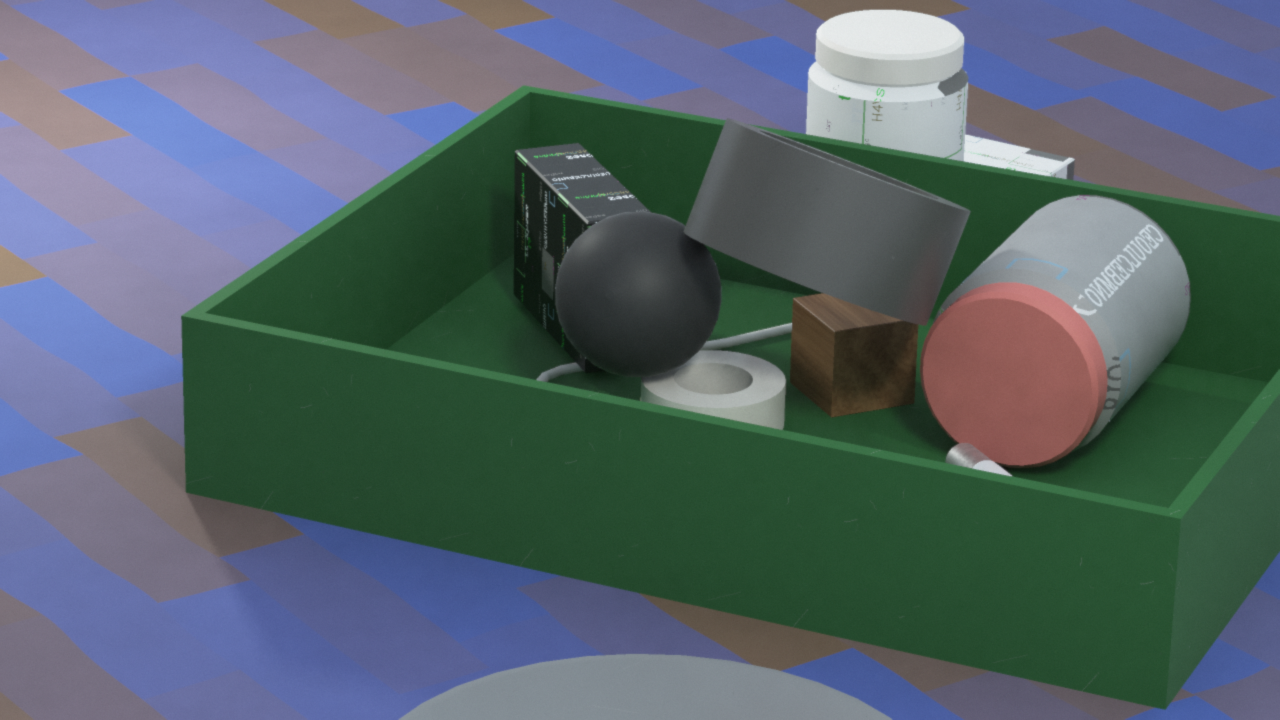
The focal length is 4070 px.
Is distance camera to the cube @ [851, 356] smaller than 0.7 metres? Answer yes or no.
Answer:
no
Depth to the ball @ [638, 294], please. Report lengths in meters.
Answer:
approximately 1.60 metres
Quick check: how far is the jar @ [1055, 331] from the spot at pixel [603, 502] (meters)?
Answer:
approximately 0.20 metres
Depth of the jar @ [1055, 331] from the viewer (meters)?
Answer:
approximately 1.58 metres
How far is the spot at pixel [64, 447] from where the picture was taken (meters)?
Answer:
approximately 1.63 metres
